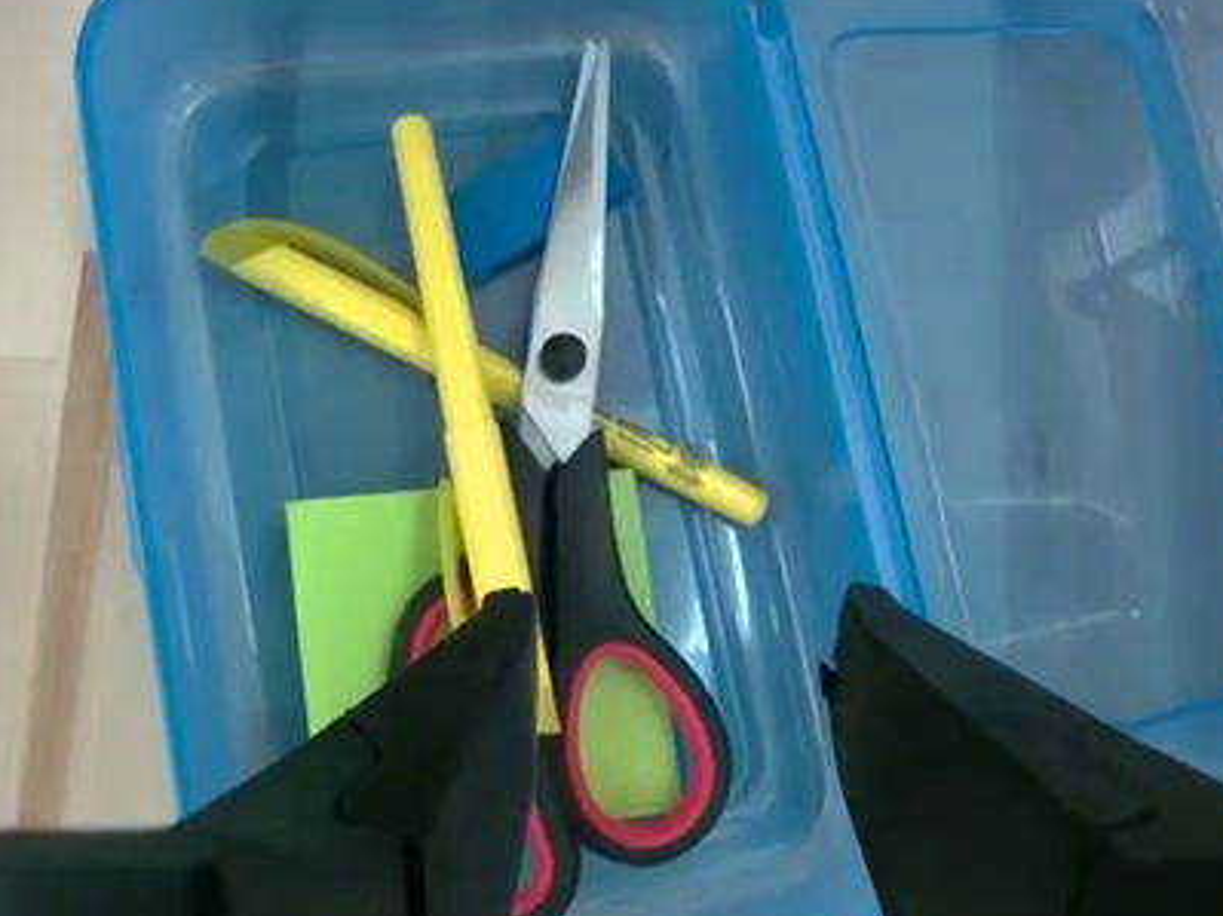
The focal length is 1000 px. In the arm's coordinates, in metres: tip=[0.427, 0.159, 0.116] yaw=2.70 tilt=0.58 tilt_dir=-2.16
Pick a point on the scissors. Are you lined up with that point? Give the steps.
Scissors: at (574, 525)
Where the gripper would land: (593, 657)
Offset right in the picture ≈ -0.004 m
Offset up in the picture ≈ 0.027 m
Picture right, in the arm's axes = (cos(yaw), sin(yaw)) = (cos(2.70), sin(2.70)) = (-0.904, 0.427)
Picture up, in the arm's axes = (-sin(yaw), cos(yaw)) = (-0.427, -0.904)
Move = offset right · picture right + offset up · picture up = -0.004 · (-0.904, 0.427) + 0.027 · (-0.427, -0.904) = (-0.008, -0.026) m
Target = tip + move = (0.427, 0.159) + (-0.008, -0.026) = (0.419, 0.133) m
Distance to move = √((-0.008)² + (-0.026)²) = 0.027 m
Lined up (within 0.02 m)? 0.027 ≥ 0.02, so no
